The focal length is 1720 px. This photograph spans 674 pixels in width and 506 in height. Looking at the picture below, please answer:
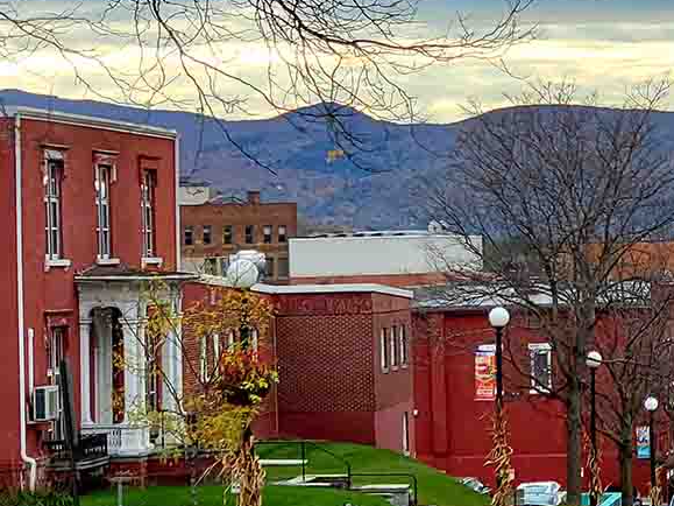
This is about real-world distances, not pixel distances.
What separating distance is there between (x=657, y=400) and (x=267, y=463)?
11.4 metres

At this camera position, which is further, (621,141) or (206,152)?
(621,141)

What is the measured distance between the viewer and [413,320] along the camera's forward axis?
197ft

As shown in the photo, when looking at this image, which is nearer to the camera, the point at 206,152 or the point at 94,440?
the point at 206,152

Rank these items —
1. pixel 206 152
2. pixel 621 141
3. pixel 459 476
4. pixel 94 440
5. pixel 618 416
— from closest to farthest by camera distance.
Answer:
pixel 206 152 < pixel 94 440 < pixel 621 141 < pixel 618 416 < pixel 459 476

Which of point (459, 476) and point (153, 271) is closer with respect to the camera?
point (153, 271)

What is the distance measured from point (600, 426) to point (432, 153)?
4355 centimetres

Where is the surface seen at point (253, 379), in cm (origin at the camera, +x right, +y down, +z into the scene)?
(-110, 166, 2268)

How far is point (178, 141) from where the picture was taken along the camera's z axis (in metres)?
43.0

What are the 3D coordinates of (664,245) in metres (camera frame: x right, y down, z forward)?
(11.10, -0.26, 58.09)

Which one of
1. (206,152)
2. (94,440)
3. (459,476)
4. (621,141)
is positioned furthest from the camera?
(459,476)

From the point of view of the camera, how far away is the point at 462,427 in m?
62.4

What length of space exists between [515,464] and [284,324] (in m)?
15.3

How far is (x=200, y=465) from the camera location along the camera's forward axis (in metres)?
38.3

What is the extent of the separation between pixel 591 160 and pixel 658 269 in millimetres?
7959

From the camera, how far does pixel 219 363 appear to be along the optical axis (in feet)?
75.8

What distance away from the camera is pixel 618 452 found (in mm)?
60584

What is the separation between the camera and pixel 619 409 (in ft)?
181

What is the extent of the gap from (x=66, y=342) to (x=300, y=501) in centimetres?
617

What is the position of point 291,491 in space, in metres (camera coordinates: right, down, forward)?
(-0.97, 5.11, 37.10)

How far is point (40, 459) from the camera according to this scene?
3578 centimetres

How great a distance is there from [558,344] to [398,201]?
271 inches

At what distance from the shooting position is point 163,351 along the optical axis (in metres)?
38.3
